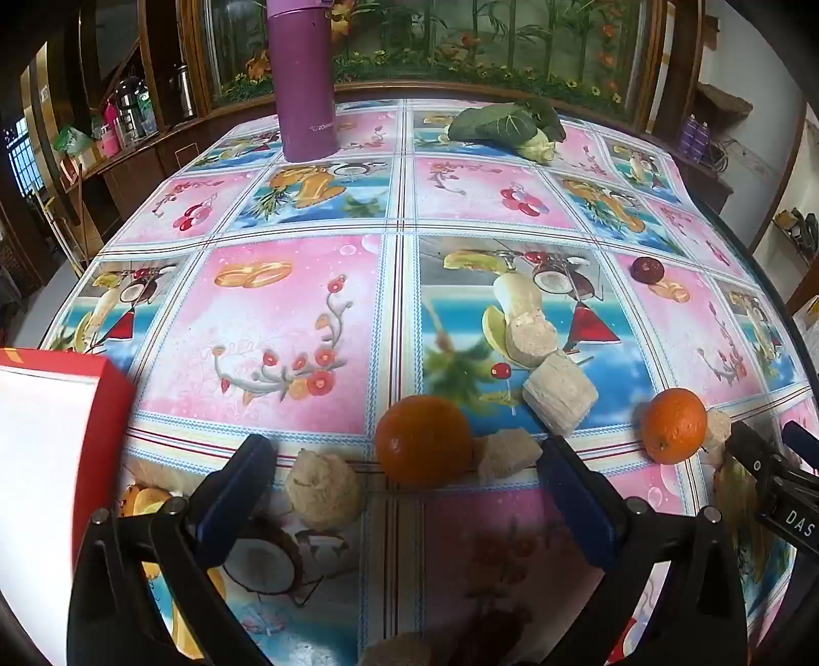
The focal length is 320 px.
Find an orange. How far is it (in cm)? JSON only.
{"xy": [422, 440], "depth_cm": 9.1}
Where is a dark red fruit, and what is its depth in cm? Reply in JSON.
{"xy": [647, 269], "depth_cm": 16.4}
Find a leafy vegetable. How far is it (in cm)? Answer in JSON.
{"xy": [507, 125], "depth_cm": 27.8}
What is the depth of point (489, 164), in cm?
27.5
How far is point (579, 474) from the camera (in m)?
0.08
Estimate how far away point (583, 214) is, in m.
0.23
